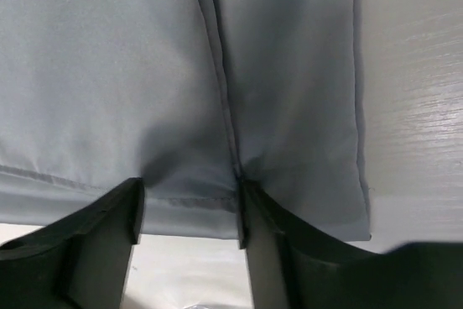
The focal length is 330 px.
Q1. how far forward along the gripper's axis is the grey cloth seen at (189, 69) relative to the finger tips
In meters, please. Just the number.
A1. 0.025

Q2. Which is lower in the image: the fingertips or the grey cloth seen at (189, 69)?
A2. the fingertips

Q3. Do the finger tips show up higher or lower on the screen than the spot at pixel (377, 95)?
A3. lower

